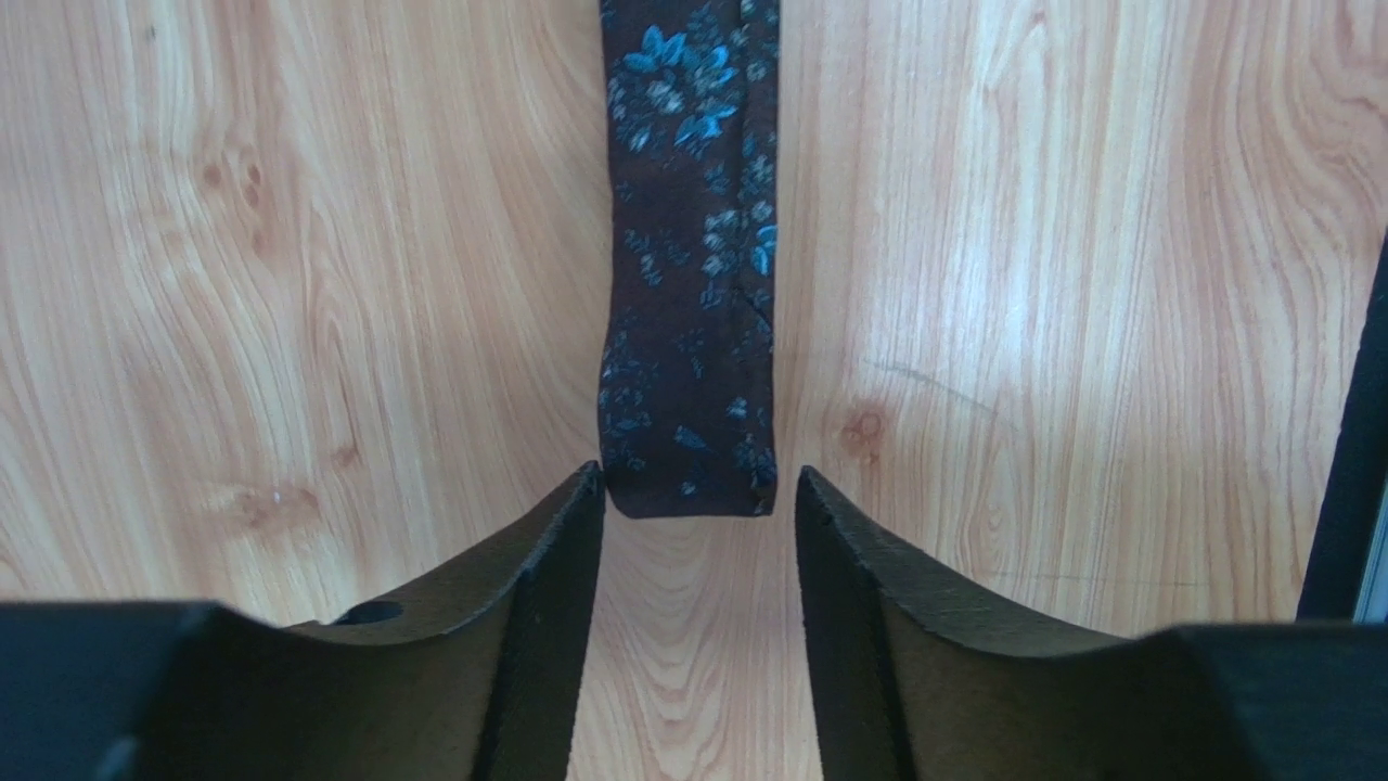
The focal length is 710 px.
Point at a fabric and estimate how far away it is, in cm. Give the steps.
Position in the image: (691, 52)
Endpoints: (613, 258), (774, 258)
Apparent size = 774 - 613 = 161 px
Physical size: about 3.4 cm
Distance = focal length * physical size / apparent size = 710 * 3.4 / 161 = 15.0 cm
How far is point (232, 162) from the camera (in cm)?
17.5
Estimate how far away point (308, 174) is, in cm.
17.5
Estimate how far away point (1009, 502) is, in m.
0.185
